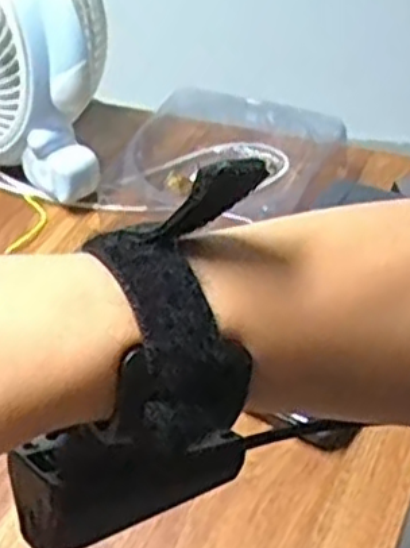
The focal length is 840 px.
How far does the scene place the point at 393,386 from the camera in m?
0.245

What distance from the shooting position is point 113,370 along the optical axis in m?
0.202

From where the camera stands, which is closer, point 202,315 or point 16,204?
point 202,315

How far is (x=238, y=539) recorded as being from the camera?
0.467m

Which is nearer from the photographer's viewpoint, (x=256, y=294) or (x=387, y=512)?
(x=256, y=294)

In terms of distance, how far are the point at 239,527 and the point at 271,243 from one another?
28.5cm

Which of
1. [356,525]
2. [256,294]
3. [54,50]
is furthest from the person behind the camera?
[54,50]

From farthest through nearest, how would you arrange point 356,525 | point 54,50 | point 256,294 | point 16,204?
1. point 16,204
2. point 54,50
3. point 356,525
4. point 256,294

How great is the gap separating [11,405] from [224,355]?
53 millimetres

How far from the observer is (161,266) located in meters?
0.213

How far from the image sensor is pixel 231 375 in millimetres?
211

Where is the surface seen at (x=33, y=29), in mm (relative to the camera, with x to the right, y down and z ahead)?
(-133, -188, 670)

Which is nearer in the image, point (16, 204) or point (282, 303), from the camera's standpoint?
point (282, 303)

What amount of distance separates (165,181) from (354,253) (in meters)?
0.517

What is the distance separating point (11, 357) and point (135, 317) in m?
0.032

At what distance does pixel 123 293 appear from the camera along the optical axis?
0.211 meters

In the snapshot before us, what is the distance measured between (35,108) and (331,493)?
0.407 m

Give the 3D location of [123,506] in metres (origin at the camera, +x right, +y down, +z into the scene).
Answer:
(-0.024, 0.068, 0.242)

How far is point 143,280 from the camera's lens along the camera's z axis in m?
0.212

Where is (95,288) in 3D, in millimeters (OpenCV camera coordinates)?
(-28, 4, 213)

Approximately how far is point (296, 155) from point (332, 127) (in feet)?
0.130

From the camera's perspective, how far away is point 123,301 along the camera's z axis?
209mm

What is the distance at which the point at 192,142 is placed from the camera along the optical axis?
2.643ft
